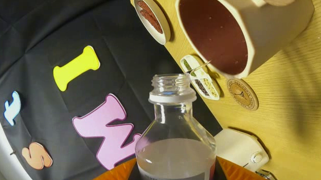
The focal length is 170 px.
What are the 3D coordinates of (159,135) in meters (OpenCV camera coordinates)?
(-0.001, 0.036, 0.113)

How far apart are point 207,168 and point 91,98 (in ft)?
2.590

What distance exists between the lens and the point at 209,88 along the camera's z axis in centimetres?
45.3

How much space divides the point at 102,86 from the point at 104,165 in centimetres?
45.9

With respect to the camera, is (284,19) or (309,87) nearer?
(284,19)

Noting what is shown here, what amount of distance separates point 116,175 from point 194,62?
15.52 inches

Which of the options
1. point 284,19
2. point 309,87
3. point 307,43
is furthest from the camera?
point 309,87

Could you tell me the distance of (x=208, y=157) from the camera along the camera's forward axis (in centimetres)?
10.5

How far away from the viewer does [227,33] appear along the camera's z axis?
15.2 centimetres

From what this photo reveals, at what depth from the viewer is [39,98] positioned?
826 mm

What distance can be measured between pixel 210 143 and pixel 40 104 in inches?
40.97

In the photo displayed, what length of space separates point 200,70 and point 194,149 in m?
0.356

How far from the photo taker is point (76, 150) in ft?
2.500

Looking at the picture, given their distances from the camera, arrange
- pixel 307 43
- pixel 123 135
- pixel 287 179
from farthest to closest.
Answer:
1. pixel 123 135
2. pixel 287 179
3. pixel 307 43

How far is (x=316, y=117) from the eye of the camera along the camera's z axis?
159 mm

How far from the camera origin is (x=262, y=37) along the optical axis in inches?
3.14

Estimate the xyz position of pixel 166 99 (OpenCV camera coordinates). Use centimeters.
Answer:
(0.4, 0.7, 10.7)

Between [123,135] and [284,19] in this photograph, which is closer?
[284,19]

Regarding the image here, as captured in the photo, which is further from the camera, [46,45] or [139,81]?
[46,45]

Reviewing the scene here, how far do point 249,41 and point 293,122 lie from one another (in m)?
0.240

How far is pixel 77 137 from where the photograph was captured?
2.529 ft

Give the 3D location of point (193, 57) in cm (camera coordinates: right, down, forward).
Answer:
(8.7, -10.2, 44.0)

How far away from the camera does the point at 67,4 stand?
773 millimetres
